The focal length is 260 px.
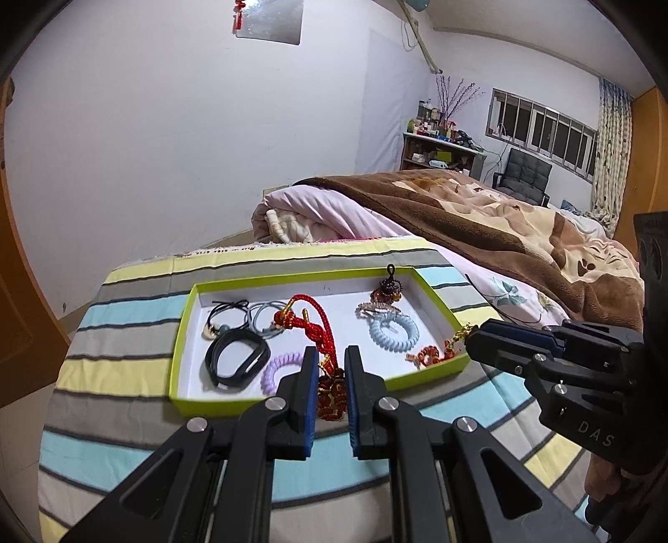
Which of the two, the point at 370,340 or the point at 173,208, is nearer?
the point at 370,340

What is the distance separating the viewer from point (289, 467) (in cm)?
15.6

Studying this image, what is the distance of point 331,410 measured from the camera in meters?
0.11

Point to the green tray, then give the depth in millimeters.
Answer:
(217, 407), 167 millimeters

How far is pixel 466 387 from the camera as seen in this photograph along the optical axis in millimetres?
220

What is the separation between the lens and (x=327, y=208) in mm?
603

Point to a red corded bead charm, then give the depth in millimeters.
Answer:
(323, 334), 131 millimeters

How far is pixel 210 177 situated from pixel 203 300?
3.434ft

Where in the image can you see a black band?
(237, 361)

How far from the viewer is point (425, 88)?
1882 millimetres

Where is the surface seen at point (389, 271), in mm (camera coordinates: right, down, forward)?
(74, -20, 315)

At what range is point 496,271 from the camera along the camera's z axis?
508 mm

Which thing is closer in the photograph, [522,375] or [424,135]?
[522,375]

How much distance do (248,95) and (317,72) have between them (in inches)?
19.35

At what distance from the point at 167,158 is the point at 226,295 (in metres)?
1.00

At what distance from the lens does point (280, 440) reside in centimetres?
6.7

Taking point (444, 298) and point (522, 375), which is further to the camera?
point (444, 298)

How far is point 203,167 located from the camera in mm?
1007

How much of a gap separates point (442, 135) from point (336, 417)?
2681 mm

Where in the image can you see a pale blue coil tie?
(393,332)

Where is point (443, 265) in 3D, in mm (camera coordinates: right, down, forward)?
(190, -37, 402)
